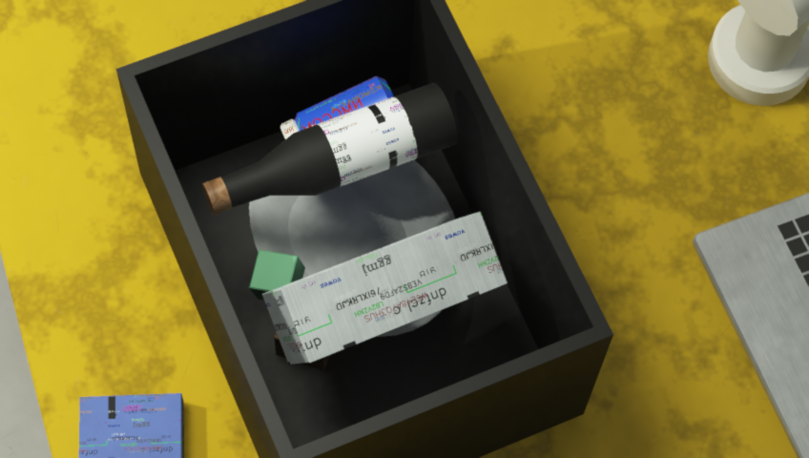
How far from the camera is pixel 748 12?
6.044ft

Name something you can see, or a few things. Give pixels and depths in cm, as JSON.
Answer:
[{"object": "bottle", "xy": [342, 150], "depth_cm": 170.6}]

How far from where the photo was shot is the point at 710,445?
1.814 metres

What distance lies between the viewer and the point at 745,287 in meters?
1.866

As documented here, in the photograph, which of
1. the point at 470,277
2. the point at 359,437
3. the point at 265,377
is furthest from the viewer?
the point at 265,377

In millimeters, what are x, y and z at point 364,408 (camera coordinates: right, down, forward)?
(-38, 171, 1815)

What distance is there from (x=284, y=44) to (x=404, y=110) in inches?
5.35

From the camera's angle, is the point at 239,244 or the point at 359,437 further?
the point at 239,244

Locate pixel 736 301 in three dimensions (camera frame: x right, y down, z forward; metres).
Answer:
(0.323, 0.070, 1.860)

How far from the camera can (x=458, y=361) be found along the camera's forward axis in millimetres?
1837

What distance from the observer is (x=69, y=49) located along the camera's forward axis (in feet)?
6.435

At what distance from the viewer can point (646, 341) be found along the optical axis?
6.082 feet

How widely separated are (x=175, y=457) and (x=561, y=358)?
1.272 feet

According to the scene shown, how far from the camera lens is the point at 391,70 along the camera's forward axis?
1.910m

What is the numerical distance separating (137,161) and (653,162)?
1.689 ft

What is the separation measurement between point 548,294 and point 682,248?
0.222 meters

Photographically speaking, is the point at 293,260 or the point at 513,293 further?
the point at 513,293

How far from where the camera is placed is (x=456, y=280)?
1689 mm
